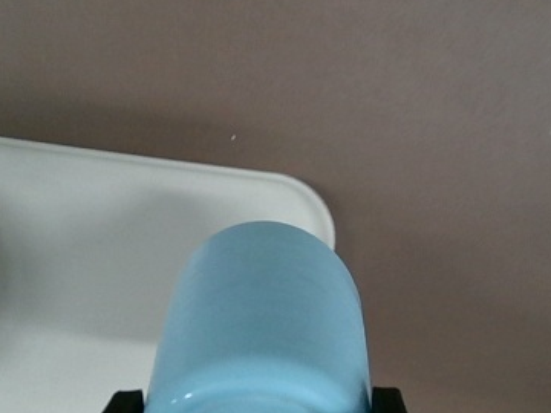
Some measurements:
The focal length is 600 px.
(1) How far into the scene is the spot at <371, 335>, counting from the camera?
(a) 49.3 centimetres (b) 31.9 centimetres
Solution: (b)
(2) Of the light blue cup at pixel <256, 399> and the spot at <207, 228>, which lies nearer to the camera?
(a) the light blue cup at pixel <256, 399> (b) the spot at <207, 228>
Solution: (a)
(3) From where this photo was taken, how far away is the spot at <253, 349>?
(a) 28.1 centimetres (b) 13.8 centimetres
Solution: (b)
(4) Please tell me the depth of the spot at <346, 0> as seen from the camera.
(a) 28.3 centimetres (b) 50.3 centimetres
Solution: (a)
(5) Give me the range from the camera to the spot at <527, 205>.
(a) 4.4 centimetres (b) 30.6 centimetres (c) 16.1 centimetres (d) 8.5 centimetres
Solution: (b)
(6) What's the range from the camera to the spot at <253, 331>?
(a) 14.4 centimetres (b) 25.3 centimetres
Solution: (a)
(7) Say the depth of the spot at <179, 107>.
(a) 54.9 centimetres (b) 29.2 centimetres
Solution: (b)
